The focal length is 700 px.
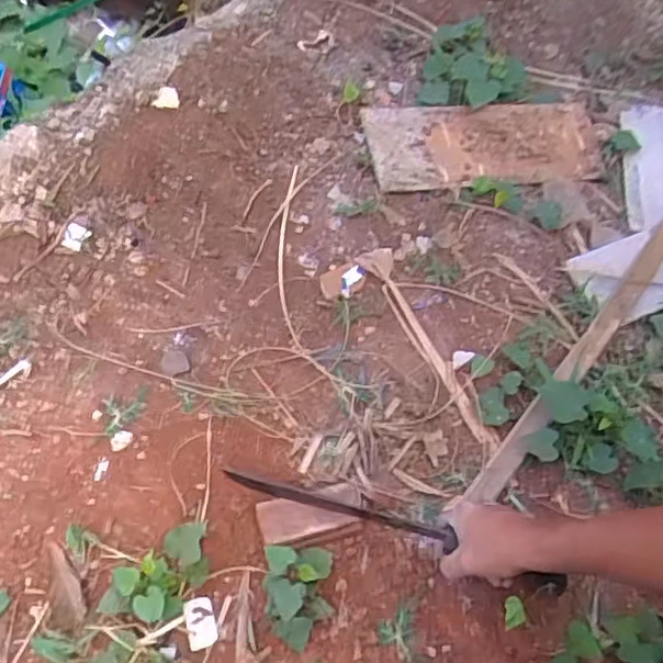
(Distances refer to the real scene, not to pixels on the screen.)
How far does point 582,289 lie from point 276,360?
1.438 feet

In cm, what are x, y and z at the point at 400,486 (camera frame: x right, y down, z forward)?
(8.0, 18.1, 82.0)

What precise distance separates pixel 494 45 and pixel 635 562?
940 mm

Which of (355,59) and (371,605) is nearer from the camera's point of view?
(371,605)

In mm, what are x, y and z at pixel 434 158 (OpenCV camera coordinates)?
(154, -260, 1060)

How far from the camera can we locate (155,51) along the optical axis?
1.077 m

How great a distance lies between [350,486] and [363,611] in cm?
13.5

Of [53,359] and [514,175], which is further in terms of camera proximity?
[514,175]

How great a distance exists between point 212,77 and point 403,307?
453 mm

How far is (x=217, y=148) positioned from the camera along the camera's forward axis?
99.6cm

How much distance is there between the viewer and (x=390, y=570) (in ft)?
2.542

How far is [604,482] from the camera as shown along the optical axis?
2.779 feet

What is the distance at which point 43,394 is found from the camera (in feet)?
2.746

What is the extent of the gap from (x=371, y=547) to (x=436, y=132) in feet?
2.069

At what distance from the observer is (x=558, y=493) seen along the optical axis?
0.844m

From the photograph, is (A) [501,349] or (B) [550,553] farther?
(A) [501,349]

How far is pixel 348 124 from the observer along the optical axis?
107.4 centimetres

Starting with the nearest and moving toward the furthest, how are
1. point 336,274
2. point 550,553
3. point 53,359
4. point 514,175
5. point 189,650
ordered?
1. point 550,553
2. point 189,650
3. point 53,359
4. point 336,274
5. point 514,175

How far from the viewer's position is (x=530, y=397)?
0.890m

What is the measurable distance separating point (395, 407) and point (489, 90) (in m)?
0.560

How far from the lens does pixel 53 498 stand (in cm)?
79.3

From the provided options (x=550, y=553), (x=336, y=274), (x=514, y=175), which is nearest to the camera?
(x=550, y=553)

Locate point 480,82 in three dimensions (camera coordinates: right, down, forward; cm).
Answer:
(23.6, -39.5, 111.9)
